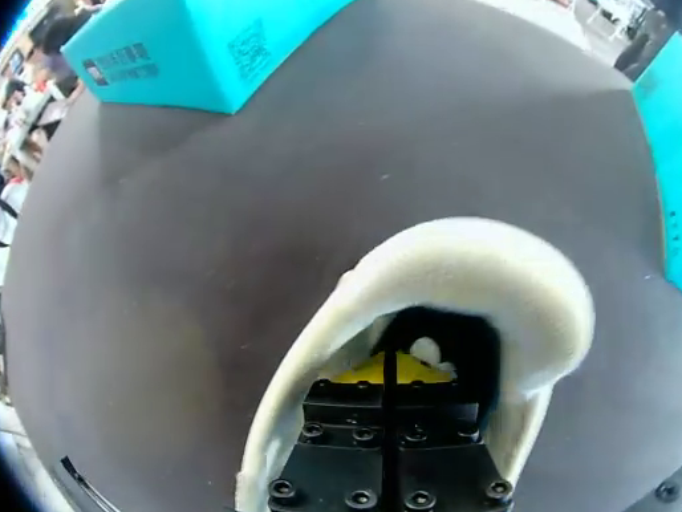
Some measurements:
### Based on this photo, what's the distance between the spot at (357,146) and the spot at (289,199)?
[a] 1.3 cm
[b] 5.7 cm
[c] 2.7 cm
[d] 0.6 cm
b

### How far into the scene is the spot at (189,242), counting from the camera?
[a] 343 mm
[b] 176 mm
b

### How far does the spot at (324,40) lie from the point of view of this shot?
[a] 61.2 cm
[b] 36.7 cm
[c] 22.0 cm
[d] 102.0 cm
c

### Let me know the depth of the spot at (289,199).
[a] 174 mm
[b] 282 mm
a

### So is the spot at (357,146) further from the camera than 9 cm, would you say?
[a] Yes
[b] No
a

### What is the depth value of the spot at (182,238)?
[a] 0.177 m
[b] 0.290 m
a

